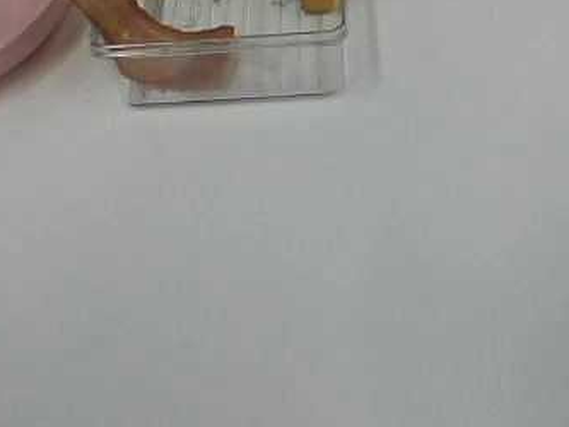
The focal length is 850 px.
[request] what is distance between pixel (200, 181) and pixel (252, 397)
Options: 63 mm | 17 mm | 119 mm | 33 mm
[reply] 119 mm
[request] How far away does pixel (250, 130) sit from the point where this was shot?
Options: 452 mm | 932 mm
[reply] 452 mm
[request] So how far away from us is pixel (154, 193) in this picture?
Options: 434 mm | 818 mm | 1543 mm
[reply] 434 mm
[request] Guess how far pixel (392, 156) is from the lens.
Options: 231 mm | 433 mm
[reply] 433 mm
[request] Depth ordering question: pixel (200, 181) in front of pixel (252, 397) relative to the camera?
Options: Yes | No
[reply] No
[request] Let me know the depth of pixel (262, 57).
Options: 154 mm | 260 mm | 439 mm
[reply] 439 mm
